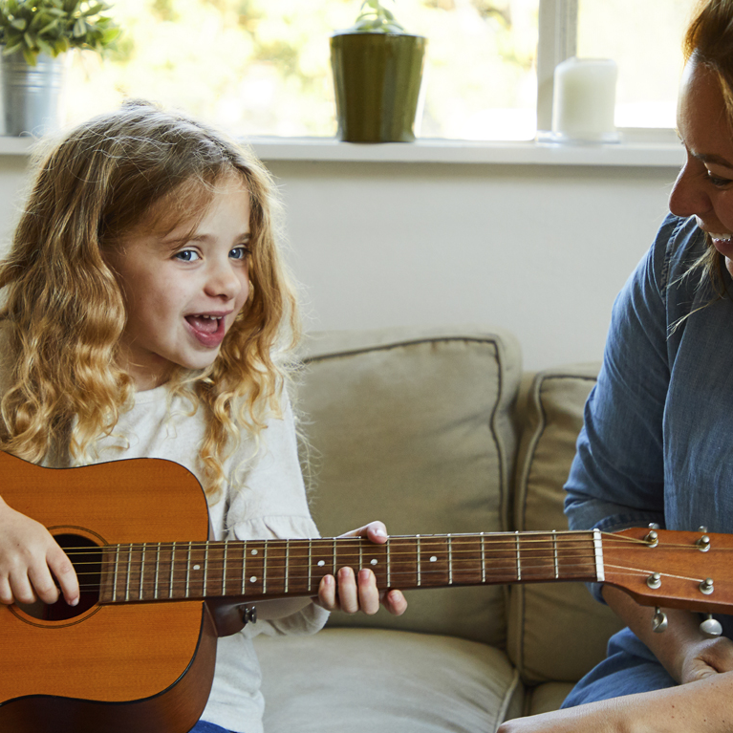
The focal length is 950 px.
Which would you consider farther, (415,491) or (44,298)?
(415,491)

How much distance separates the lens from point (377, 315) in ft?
6.00

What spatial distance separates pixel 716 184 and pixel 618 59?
107 centimetres

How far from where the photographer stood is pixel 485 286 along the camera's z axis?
5.87ft

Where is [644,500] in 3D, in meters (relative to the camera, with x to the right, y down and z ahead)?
(0.33, 0.16, 1.12)

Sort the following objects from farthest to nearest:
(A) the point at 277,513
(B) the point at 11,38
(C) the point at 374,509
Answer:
1. (B) the point at 11,38
2. (C) the point at 374,509
3. (A) the point at 277,513

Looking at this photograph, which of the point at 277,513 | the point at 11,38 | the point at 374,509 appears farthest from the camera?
the point at 11,38

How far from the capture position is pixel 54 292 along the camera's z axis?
46.6 inches

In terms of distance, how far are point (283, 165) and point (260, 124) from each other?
183 millimetres

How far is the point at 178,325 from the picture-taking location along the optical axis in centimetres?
116

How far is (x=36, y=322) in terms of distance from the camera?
1.20 meters

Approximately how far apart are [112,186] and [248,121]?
2.67 feet

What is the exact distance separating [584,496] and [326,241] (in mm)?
851

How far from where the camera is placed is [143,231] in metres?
1.17

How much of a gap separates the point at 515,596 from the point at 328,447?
0.38 metres

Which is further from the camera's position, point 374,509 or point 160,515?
point 374,509

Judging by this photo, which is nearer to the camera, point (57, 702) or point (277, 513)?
point (57, 702)

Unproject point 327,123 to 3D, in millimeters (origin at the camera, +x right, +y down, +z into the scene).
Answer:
(-78, -487, 1934)

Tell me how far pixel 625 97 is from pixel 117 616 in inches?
55.5

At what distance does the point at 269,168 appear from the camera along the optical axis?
1.81 metres

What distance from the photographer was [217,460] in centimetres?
118

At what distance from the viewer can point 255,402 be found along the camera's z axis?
1241mm

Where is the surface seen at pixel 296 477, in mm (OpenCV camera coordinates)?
(-91, 144, 1240)
